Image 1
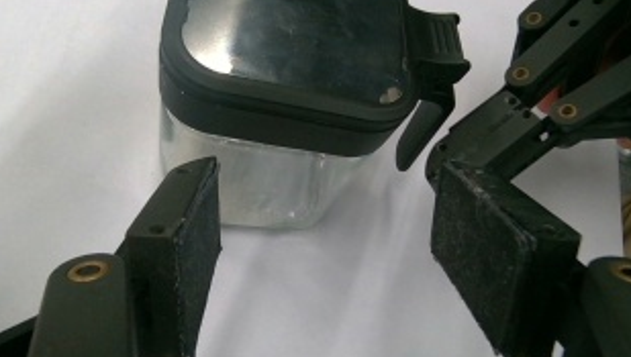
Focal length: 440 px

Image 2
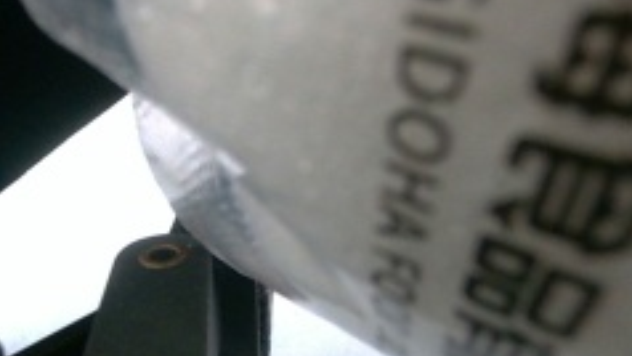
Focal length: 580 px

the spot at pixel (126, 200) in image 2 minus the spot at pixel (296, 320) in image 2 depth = 82 millimetres
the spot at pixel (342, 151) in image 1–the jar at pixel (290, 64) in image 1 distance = 30 millimetres
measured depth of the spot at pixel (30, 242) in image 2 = 330 millimetres
